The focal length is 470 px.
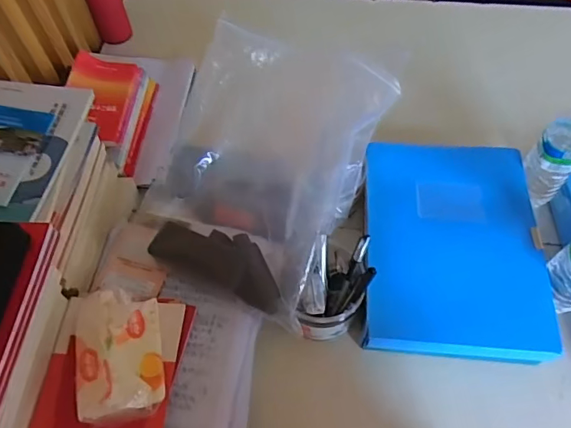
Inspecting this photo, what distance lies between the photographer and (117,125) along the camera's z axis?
770 millimetres

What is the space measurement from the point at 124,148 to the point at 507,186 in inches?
23.50

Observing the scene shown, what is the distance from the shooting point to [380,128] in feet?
2.944

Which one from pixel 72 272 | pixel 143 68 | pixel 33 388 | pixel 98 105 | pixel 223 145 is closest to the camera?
pixel 33 388

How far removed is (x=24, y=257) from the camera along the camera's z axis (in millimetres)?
477

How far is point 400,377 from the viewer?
0.671 m

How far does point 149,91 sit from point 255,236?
387 mm

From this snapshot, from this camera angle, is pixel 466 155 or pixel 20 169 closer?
pixel 20 169

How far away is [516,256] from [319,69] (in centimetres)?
38.6

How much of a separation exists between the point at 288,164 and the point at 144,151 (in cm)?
27.3

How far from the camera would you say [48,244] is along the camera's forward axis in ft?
1.643

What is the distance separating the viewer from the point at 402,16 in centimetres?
92.2

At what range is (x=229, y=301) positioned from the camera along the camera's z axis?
63.5cm

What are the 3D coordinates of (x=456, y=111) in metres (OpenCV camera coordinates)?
(0.313, -0.189, 0.866)

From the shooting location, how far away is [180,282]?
25.23 inches

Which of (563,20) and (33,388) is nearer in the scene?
(33,388)

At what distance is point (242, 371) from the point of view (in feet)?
1.984

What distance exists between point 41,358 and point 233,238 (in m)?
0.267

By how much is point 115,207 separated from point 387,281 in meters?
0.422

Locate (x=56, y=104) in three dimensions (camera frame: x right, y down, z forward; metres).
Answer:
(-0.302, -0.145, 0.625)

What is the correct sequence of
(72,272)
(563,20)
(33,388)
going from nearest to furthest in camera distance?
(33,388) → (72,272) → (563,20)

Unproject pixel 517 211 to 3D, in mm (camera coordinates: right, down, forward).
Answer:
(330, -3, 672)

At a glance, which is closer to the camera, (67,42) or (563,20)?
(67,42)
